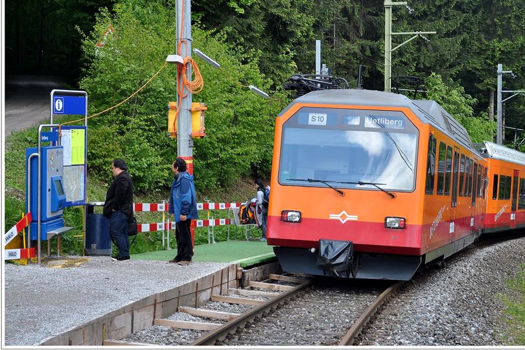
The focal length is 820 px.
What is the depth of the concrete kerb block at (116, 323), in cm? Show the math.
Endpoints: (118, 314), (118, 339)
Real span ~ 24.0 cm
Apparent span = 339 - 314 = 25 px
Distance from the camera = focal length * real span / apparent span = 820 * 24.0 / 25 = 787.2 cm
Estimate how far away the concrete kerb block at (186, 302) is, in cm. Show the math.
Endpoints: (177, 299), (195, 299)
Real span ~ 22.2 cm
Apparent span = 195 - 177 = 18 px
Distance from the camera = focal length * real span / apparent span = 820 * 22.2 / 18 = 1011.3 cm
